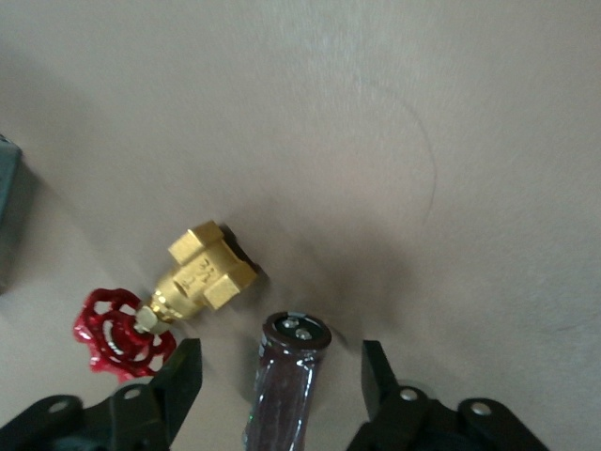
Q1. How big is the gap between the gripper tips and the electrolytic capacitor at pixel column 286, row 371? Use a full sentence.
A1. The distance from the fingertips to the electrolytic capacitor at pixel column 286, row 371 is 2.2cm.

